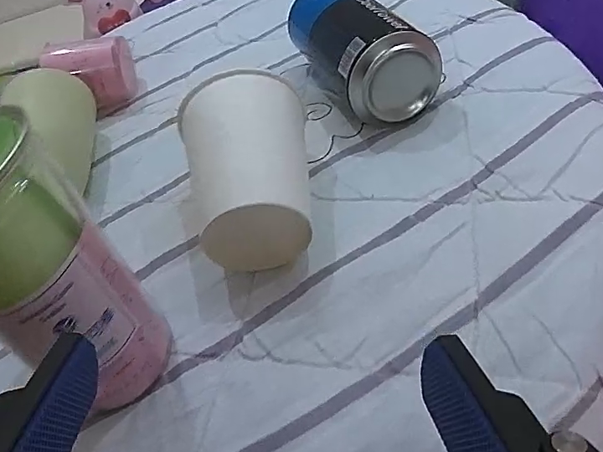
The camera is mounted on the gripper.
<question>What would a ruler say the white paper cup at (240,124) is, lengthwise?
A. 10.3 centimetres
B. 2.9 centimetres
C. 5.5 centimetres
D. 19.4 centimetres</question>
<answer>A</answer>
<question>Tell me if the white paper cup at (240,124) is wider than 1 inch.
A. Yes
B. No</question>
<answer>A</answer>
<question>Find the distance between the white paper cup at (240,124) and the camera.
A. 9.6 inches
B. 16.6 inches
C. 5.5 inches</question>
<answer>A</answer>
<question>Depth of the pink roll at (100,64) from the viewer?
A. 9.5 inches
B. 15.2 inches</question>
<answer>B</answer>
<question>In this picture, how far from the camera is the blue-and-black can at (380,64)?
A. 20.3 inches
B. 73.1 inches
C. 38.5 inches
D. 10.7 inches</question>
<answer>D</answer>
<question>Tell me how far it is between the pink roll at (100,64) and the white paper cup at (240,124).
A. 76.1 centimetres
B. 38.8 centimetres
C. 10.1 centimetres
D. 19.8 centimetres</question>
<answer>D</answer>
